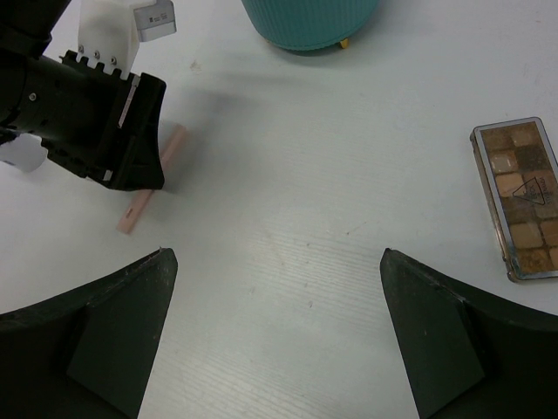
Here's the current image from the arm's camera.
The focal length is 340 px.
Which side of the gripper, from the camera's view, would a correct description put the brown eyeshadow palette on, left or right?
right
To spot the brown eyeshadow palette near the end of an edge-to-edge sweep of the photo, should the sweep begin at the left or right edge?
left
